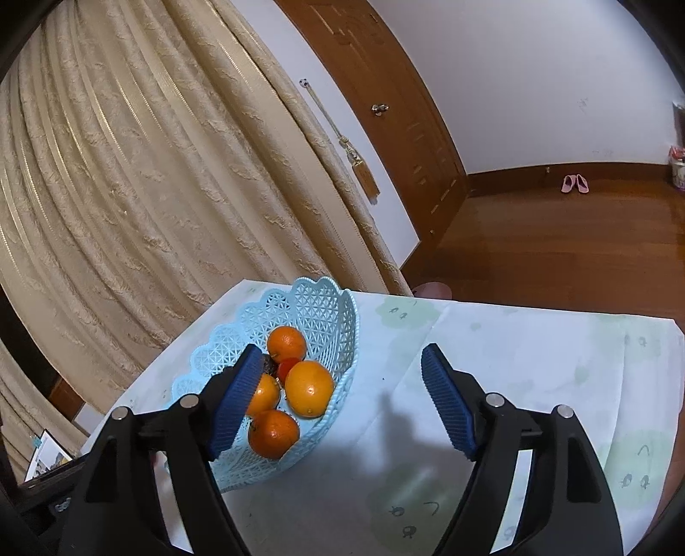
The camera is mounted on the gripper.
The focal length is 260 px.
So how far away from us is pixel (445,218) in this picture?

5.7 ft.

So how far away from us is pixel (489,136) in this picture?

5.3 ft.

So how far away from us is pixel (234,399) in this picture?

0.3 ft.

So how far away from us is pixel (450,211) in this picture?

5.8 ft.

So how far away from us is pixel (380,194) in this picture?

4.2 ft.

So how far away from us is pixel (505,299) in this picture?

3.5 ft.

